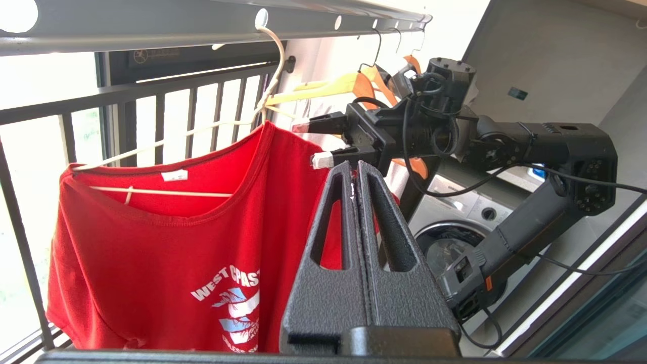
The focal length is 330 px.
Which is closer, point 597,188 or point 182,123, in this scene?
point 597,188

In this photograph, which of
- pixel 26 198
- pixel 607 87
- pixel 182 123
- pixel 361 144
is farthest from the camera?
pixel 607 87

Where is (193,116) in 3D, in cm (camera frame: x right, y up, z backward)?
(-45.6, 24.2, -113.4)

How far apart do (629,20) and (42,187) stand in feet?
7.053

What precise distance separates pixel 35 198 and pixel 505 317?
77.95 inches

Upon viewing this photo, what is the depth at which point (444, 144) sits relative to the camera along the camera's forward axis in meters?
0.417

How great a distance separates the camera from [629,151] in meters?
1.402

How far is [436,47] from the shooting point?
4.198 feet

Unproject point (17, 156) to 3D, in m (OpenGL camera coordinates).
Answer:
(-0.664, 0.062, -0.702)

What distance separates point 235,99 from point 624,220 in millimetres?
1542

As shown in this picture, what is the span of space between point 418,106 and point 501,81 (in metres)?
1.563

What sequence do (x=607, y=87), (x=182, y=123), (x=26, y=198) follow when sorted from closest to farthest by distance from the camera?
1. (x=26, y=198)
2. (x=182, y=123)
3. (x=607, y=87)

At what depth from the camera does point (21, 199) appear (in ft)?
2.467

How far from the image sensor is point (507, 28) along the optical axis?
1.549m

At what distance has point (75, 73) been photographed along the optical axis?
74.5cm

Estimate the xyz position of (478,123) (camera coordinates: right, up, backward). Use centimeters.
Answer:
(19.8, 8.1, -42.3)

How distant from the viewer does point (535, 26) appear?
1.505 m

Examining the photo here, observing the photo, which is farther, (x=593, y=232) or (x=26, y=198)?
(x=593, y=232)

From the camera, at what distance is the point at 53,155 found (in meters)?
0.772

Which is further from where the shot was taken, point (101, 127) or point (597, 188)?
point (101, 127)

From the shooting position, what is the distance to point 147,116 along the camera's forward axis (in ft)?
3.167

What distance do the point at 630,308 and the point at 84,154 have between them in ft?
6.496

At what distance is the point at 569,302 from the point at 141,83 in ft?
5.852
